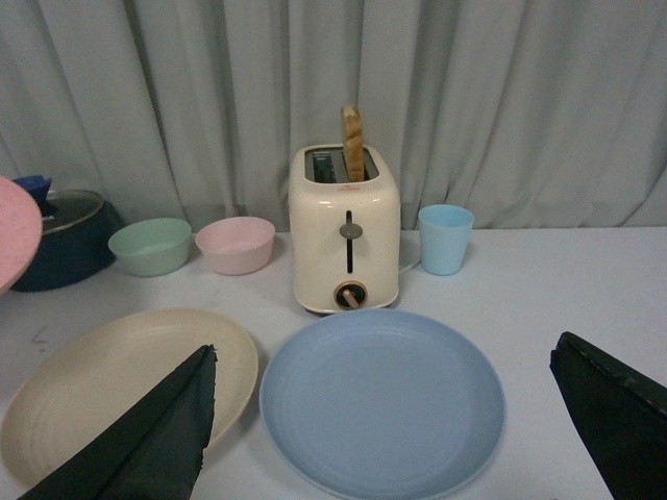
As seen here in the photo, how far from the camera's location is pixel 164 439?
0.244 feet

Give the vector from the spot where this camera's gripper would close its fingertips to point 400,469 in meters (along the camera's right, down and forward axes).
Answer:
(0.047, 0.155, 0.241)

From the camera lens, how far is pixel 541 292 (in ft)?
1.840

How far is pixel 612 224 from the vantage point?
27.76 inches

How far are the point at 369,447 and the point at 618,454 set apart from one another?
1.015 feet

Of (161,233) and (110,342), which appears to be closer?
(110,342)

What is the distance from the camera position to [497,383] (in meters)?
0.383

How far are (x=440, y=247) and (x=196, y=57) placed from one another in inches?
16.35

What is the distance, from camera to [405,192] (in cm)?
66.5

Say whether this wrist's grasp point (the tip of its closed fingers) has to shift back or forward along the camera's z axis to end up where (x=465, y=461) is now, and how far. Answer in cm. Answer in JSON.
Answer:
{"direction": "forward", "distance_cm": 23.5}

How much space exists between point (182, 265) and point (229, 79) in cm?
28.5

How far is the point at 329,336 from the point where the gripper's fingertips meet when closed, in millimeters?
373

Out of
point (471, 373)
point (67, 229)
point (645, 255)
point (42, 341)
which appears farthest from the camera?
point (645, 255)

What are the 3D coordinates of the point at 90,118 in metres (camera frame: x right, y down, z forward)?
(-0.351, -0.197, 0.593)

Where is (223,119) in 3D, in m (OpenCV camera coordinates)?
(-0.161, -0.198, 0.604)

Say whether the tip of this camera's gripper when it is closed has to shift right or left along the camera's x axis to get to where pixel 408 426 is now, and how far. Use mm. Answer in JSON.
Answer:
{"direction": "right", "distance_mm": 60}

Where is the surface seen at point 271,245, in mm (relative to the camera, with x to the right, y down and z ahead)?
(-94, -15, 629)

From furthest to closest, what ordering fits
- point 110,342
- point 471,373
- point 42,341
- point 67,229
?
point 67,229
point 42,341
point 110,342
point 471,373

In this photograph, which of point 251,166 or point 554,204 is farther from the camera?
point 554,204

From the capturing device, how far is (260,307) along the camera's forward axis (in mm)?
551

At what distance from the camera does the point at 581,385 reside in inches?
3.52

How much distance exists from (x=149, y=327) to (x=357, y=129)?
0.341 m

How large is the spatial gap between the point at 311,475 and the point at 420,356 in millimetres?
177

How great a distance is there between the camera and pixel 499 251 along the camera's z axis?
653 mm

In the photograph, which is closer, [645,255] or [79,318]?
[79,318]

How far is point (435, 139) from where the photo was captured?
612 mm

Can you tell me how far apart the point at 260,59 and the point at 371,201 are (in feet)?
0.867
